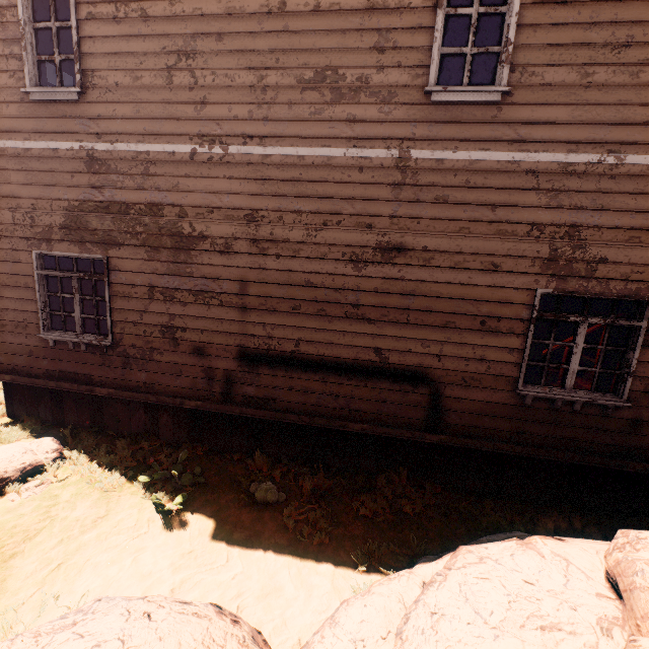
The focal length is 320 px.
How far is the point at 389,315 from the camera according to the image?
15.9 ft

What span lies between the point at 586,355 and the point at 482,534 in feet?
16.2

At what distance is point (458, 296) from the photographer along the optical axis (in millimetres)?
4637

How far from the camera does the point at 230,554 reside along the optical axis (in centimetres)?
393

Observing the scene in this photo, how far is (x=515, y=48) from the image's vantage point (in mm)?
3994

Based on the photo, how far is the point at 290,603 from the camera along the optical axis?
135 inches

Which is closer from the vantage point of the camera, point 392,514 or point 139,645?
point 139,645

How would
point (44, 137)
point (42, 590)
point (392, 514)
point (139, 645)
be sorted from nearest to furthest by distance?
point (139, 645)
point (42, 590)
point (392, 514)
point (44, 137)

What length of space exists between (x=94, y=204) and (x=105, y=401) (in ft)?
11.5

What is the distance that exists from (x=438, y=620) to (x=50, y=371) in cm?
706

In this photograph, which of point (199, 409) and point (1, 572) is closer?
point (1, 572)

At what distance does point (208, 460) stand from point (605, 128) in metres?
7.44

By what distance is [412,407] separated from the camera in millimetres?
5070

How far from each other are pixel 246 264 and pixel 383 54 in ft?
11.0

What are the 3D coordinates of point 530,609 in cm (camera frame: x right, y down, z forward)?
(152, 211, 240)

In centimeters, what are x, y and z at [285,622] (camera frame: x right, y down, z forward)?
(-39, 297, 324)

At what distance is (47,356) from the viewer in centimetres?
594

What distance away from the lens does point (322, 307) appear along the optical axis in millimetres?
4980

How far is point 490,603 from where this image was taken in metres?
2.50

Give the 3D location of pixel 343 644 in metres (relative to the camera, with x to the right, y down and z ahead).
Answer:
(0.15, 2.56, 2.59)

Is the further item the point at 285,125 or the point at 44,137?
the point at 44,137

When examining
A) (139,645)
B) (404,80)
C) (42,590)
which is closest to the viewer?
(139,645)

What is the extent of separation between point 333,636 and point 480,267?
172 inches
